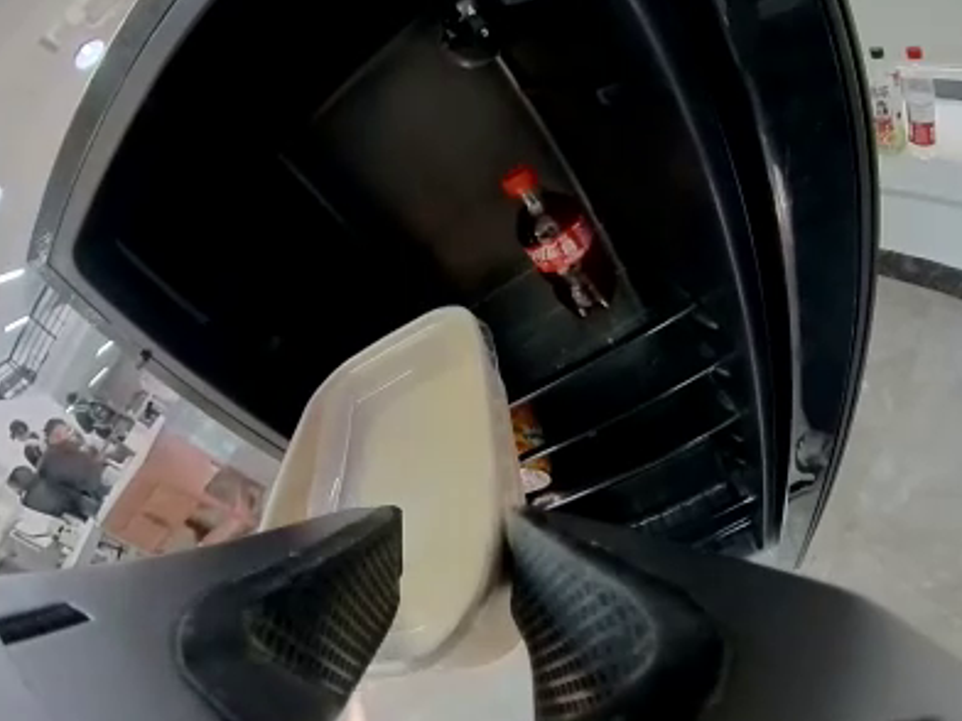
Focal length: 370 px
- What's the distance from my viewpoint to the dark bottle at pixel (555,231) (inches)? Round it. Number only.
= 13
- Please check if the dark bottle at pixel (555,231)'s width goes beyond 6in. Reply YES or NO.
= NO
